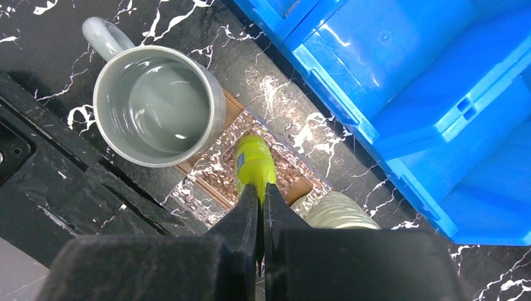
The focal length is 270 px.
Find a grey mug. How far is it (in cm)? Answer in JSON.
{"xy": [159, 100], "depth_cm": 27.8}
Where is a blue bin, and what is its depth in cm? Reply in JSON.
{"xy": [414, 66], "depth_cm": 33.5}
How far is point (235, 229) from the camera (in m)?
0.082
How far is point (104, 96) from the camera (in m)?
0.205
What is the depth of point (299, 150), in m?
0.337
